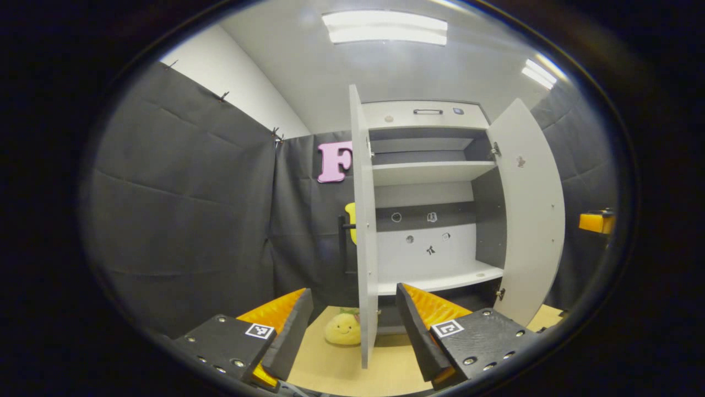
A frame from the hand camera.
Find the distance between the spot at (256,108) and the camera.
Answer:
1313 mm
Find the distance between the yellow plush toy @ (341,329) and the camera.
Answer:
537 mm
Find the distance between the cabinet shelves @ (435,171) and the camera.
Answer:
607 mm
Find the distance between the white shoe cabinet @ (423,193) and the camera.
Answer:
794 mm
